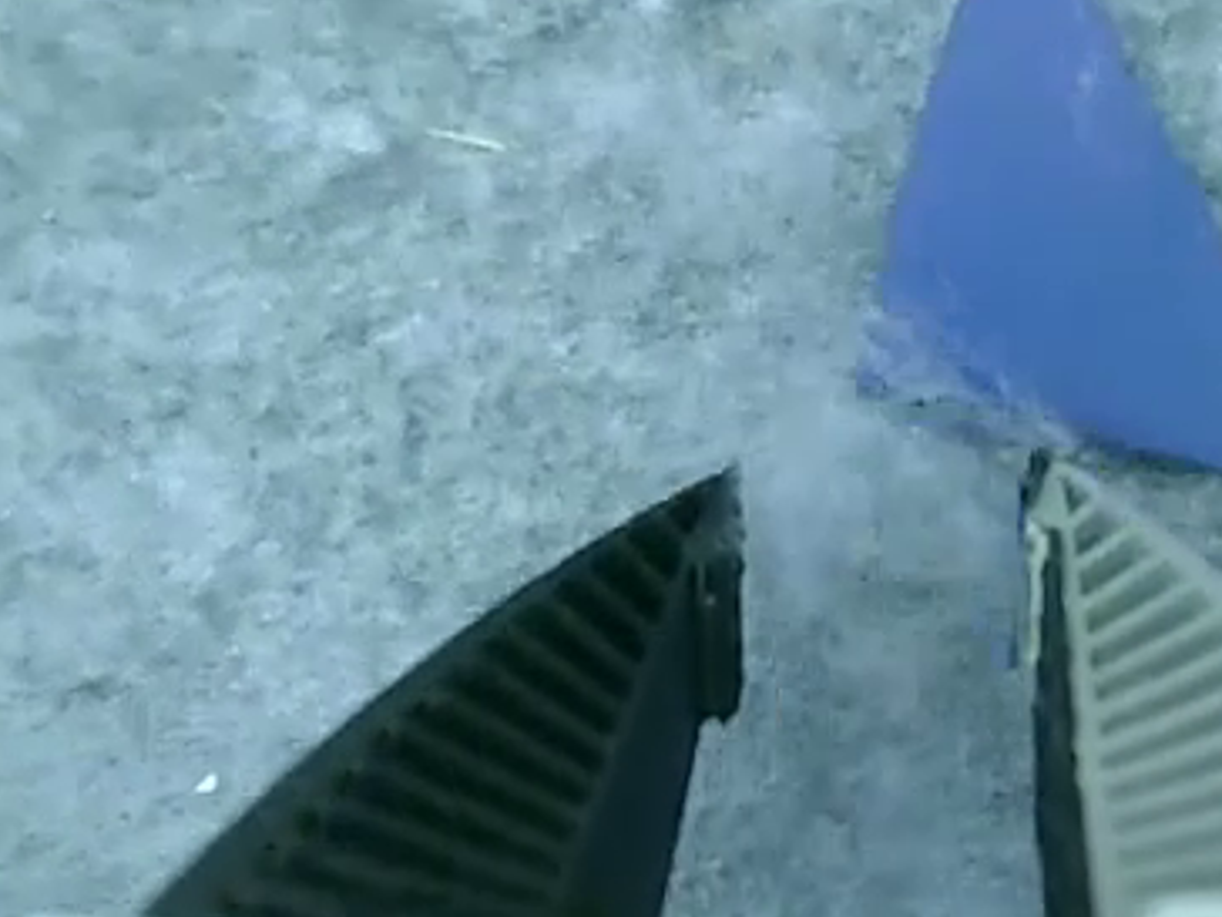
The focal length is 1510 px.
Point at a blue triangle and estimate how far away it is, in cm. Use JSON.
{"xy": [1072, 240], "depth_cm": 13.2}
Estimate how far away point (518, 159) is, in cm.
13.0
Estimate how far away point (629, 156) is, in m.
0.13
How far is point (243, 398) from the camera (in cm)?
13.7
